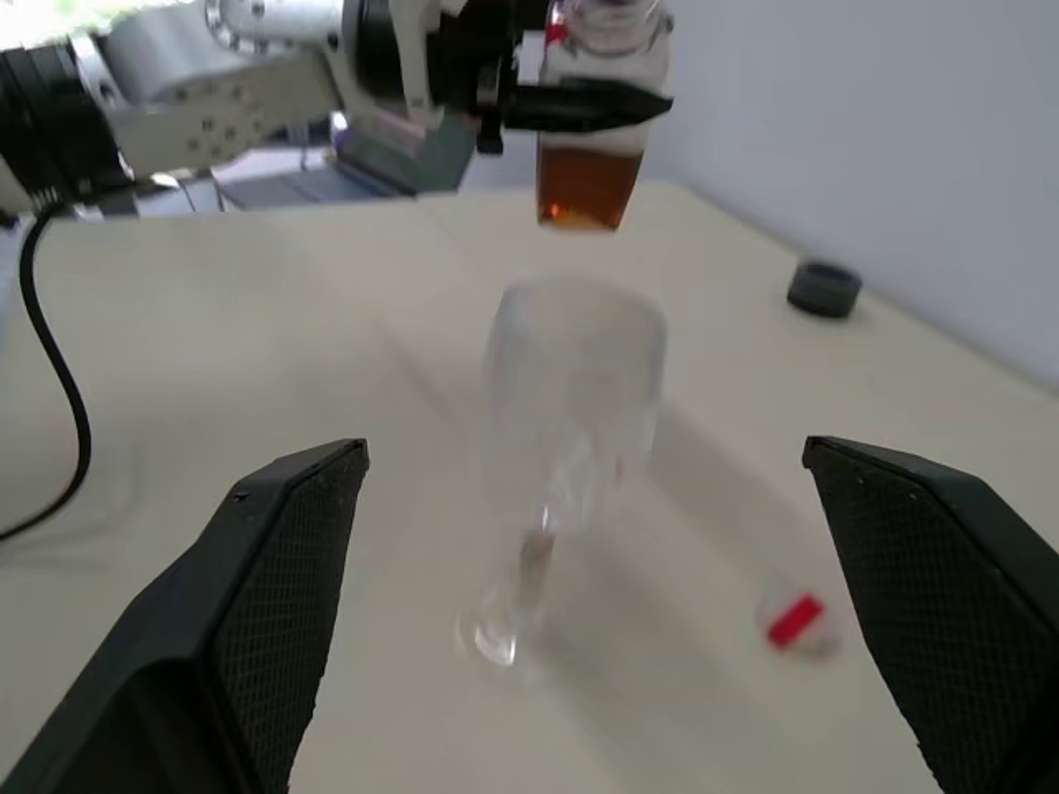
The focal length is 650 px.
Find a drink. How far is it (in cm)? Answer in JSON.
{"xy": [568, 194], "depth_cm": 33.2}
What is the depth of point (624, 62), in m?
0.272
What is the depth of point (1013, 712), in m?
0.061
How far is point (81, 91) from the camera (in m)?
0.265
